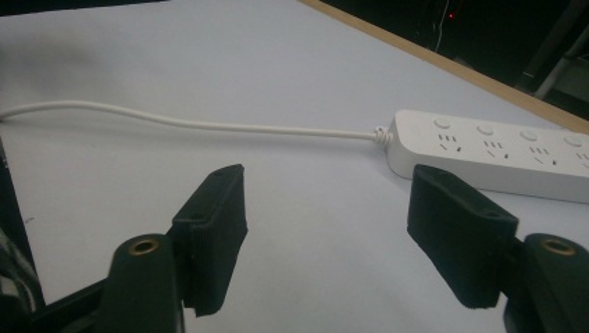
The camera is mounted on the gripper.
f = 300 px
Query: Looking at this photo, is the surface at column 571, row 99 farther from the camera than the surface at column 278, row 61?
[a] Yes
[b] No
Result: a
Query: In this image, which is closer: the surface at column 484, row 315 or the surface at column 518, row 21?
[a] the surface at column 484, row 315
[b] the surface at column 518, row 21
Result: a
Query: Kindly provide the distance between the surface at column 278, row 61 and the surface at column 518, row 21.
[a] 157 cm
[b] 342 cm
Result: a
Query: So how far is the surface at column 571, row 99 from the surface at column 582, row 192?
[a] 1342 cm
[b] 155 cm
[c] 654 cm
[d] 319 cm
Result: b
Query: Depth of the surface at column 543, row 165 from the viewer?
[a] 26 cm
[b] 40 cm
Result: a
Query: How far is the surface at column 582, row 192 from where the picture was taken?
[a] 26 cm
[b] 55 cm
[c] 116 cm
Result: a
